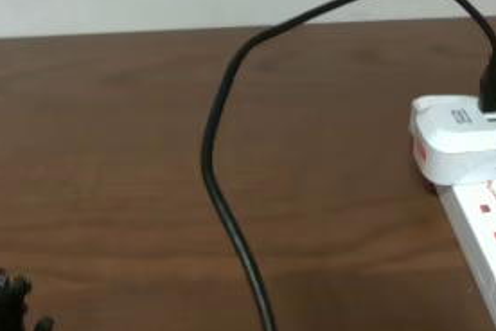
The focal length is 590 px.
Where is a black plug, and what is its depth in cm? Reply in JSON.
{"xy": [493, 81], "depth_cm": 34.2}
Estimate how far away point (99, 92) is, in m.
0.505
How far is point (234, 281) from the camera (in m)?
0.317
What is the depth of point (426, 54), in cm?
54.2
